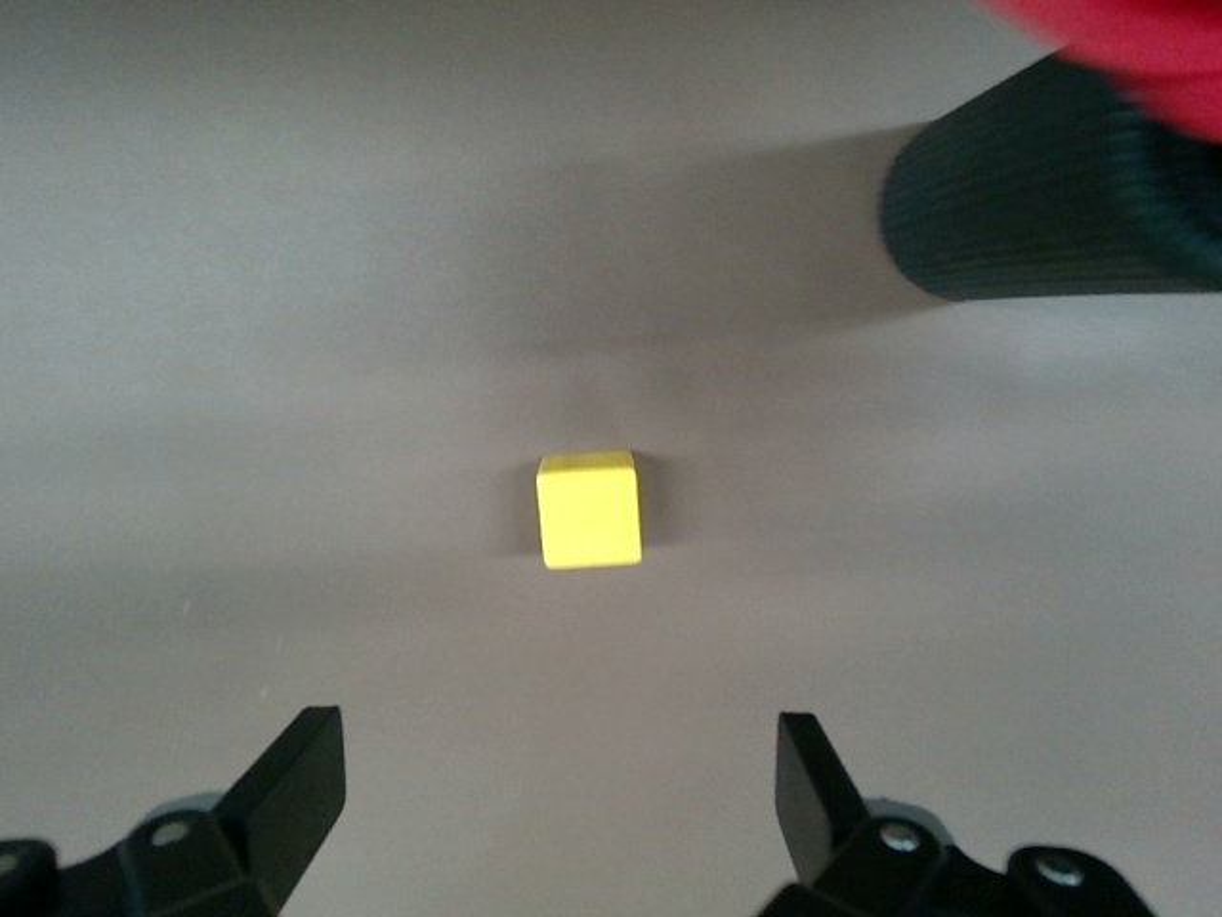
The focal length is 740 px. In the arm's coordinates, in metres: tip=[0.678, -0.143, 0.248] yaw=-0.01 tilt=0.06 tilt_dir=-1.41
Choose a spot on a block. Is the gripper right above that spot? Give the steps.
Block: at (589, 509)
Going straight down, the gripper lands at: (585, 508)
Gap right in the image ~ 0.002 m
Gap up in the image ~ 0.000 m
Image right, in the arm's axes = (cos(yaw), sin(yaw)) = (cos(-0.01), sin(-0.01)) = (1.000, -0.010)
Image up, in the arm's axes = (-sin(yaw), cos(yaw)) = (0.010, 1.000)
Move = gap right * image right + gap up * image up = 0.002 * (1.000, -0.010) + 0.000 * (0.010, 1.000) = (0.002, 0.000) m
New position = tip + move = (0.678, -0.143) + (0.002, 0.000) = (0.680, -0.143) m
Distance to move = sqrt(0.002**2 + 0.000**2) = 0.002 m
Lined up (within 0.02 m)? 0.002 < 0.02, so yes
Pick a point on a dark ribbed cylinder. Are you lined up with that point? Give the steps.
Dark ribbed cylinder: at (1041, 191)
Going straight down, the gripper lands at: (585, 508)
Gap right in the image ~ 0.162 m
Gap up in the image ~ 0.133 m
Image right, in the arm's axes = (cos(yaw), sin(yaw)) = (cos(-0.01), sin(-0.01)) = (1.000, -0.010)
Image up, in the arm's axes = (-sin(yaw), cos(yaw)) = (0.010, 1.000)
Move = gap right * image right + gap up * image up = 0.162 * (1.000, -0.010) + 0.133 * (0.010, 1.000) = (0.163, 0.131) m
New position = tip + move = (0.678, -0.143) + (0.163, 0.131) = (0.841, -0.012) m
Distance to move = sqrt(0.163**2 + 0.131**2) = 0.209 m
Lined up (within 0.02 m)? 0.209 >= 0.02, so no
